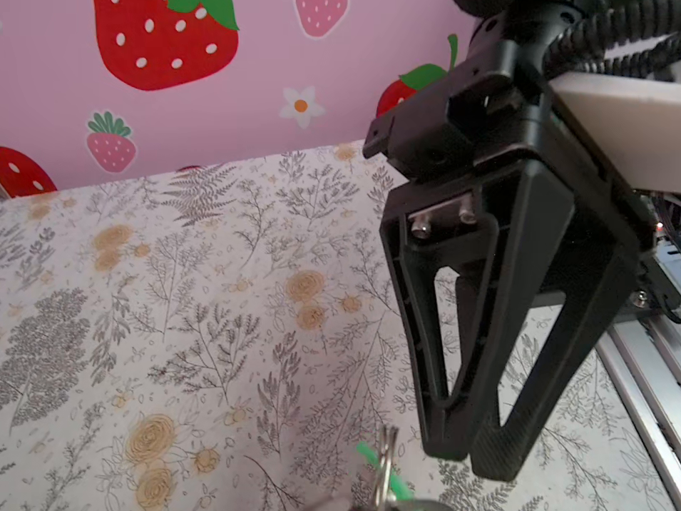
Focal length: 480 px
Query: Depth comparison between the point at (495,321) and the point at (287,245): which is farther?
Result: The point at (287,245)
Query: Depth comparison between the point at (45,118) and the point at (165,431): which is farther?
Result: The point at (45,118)
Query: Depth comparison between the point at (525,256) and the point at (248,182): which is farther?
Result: The point at (248,182)
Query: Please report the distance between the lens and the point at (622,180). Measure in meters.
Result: Approximately 0.159 m
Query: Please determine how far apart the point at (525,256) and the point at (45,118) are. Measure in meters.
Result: Approximately 0.746 m
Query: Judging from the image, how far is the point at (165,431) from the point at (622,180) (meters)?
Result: Approximately 0.374 m
